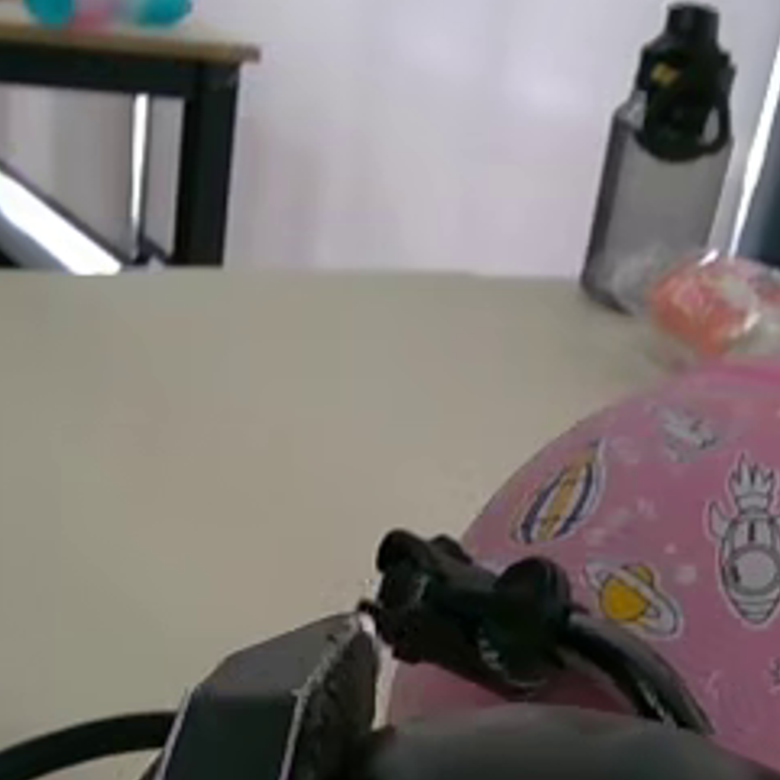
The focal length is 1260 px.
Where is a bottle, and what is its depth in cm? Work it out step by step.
Position in the image: (665, 150)
Endpoints: (646, 263), (698, 3)
Span in the image = sqrt((698 - 646)^2 + (263 - 3)^2) = 265 px
Real span ≈ 18.1 cm
Depth = focal length * real span / span in the image = 1260 * 18.1 / 265 = 86.1 cm
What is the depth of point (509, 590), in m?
0.17
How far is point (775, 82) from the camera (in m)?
1.08
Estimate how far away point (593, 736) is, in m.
0.08
